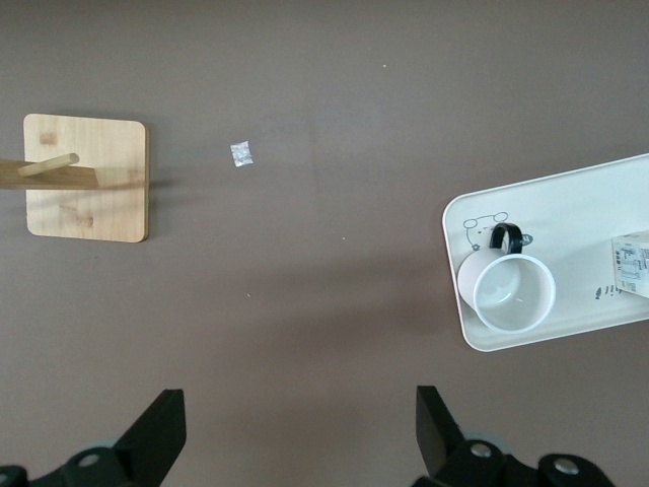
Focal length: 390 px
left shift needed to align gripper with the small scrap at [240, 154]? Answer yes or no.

yes

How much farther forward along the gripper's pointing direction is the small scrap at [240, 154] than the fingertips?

~37 cm

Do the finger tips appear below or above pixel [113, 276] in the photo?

below

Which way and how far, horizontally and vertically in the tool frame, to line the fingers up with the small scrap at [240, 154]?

left by 11 cm and up by 15 cm

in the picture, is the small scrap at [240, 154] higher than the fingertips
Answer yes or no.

yes

